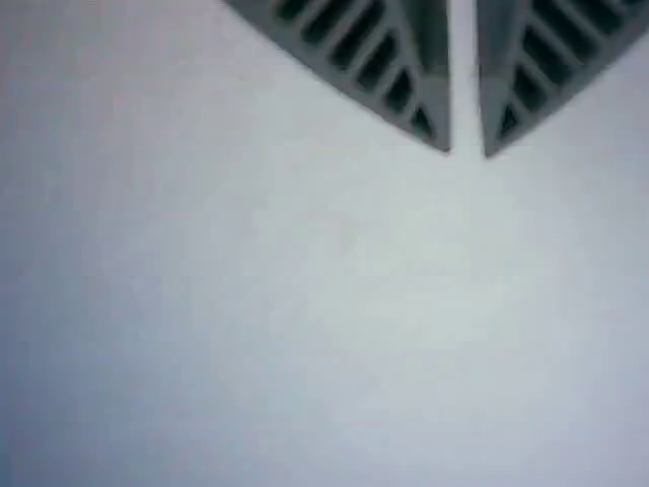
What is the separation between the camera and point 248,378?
0.173m

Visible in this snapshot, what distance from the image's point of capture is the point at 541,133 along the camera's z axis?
21.3 cm

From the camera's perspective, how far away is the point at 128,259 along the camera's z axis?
204 mm

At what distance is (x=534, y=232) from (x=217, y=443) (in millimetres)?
148

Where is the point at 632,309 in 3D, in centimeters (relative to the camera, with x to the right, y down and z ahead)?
(11.5, 2.4, 17.1)

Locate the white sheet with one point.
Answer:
(304, 304)

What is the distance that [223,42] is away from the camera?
0.255 metres

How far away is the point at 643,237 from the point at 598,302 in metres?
0.036

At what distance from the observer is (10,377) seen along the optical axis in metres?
0.184

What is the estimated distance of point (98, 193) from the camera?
8.77 inches

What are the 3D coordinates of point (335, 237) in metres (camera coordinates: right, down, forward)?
(0.005, -0.003, 0.199)

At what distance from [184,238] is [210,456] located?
0.301 feet

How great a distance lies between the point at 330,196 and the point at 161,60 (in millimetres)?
129

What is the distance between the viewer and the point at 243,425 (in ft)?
0.542

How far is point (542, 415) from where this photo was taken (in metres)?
0.157
